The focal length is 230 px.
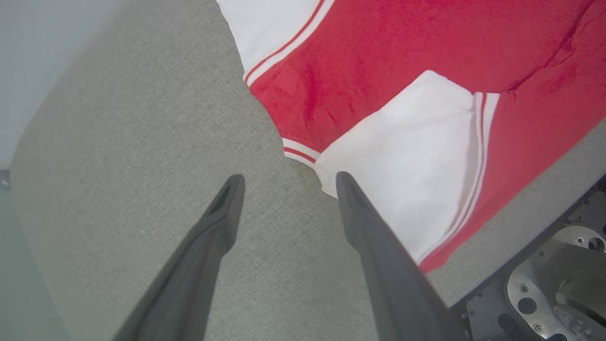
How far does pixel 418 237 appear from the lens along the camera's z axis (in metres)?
0.18

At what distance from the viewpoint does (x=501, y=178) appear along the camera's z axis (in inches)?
6.94

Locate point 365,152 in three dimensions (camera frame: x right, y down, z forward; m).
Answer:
(0.053, -0.009, 0.200)

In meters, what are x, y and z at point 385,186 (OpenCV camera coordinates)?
(0.068, 0.019, 0.193)

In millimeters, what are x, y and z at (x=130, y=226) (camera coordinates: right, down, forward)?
(-188, 68, 248)

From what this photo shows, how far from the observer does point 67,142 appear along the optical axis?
0.941 ft

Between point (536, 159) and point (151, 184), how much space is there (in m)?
0.35

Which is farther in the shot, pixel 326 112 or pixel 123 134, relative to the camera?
pixel 123 134

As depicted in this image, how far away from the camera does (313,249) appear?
0.693 ft

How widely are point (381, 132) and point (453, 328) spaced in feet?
0.55

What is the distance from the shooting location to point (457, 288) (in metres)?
0.21

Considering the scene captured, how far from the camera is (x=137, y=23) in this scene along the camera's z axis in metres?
0.28

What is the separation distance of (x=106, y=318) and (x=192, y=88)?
0.28 metres

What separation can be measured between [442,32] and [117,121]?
355 millimetres

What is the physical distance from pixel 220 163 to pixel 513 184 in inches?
9.95

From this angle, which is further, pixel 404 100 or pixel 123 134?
pixel 123 134

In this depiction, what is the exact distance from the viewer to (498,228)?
0.20 meters

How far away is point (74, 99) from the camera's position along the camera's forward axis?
11.62 inches

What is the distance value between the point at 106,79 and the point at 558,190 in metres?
0.50

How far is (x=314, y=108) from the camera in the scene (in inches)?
8.25
